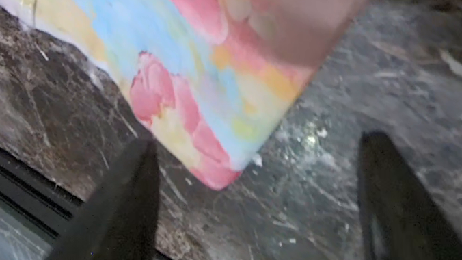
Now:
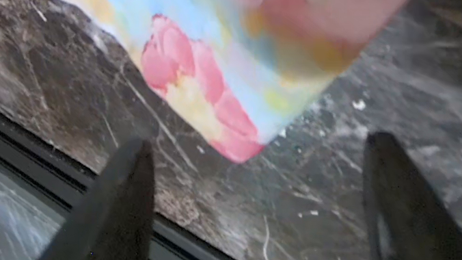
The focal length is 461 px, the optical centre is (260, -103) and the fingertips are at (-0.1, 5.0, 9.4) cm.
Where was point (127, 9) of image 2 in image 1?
[117, 47]
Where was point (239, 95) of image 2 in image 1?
[212, 124]
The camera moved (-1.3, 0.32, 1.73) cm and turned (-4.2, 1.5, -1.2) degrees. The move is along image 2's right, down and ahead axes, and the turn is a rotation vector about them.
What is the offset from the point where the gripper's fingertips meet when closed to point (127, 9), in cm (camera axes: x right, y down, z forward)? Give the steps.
Match in image 1: (117, 47)
Lens distortion: small
Corrected for the turn = (117, 47) rotated by (4.2, -1.5, 1.2) degrees = (104, 8)
Disparity in x = 104 - 127 = -23 px
Pixels from centre = 104 - 260 = -156 px
Depth = (focal length * move right - pixels from centre * move ahead) / disparity = (461 * (-1.3) - (-156) * 1.73) / (-23) = (-599.3 - (-269.88)) / (-23) = -329.42 / (-23) = 14.3 cm
Right of the camera: about -4.1 cm
Down from the camera: about 3.2 cm
From the fingertips = (right, down, depth) - fingertips = (-4.1, 3.2, 14.3) - (-0.1, 5.0, 9.4) = (-4.0, -1.8, 4.9) cm
Would closing now pinch that exact spot? no
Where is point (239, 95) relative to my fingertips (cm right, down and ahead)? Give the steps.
Match in image 1: (212, 124)
Lens distortion: small
Corrected for the turn = (212, 124) rotated by (4.2, -1.5, 1.2) degrees = (197, 83)
Disparity in x = 197 - 239 = -42 px
Pixels from centre = 197 - 260 = -63 px
Depth = (focal length * move right - pixels from centre * move ahead) / disparity = (461 * (-1.3) - (-63) * 1.73) / (-42) = (-599.3 - (-108.99)) / (-42) = -490.31 / (-42) = 11.7 cm
Right of the camera: about -0.5 cm
Down from the camera: about 4.7 cm
From the fingertips = (right, down, depth) - fingertips = (-0.5, 4.7, 11.7) - (-0.1, 5.0, 9.4) = (-0.4, -0.3, 2.3) cm
Would closing now pinch that exact spot? no
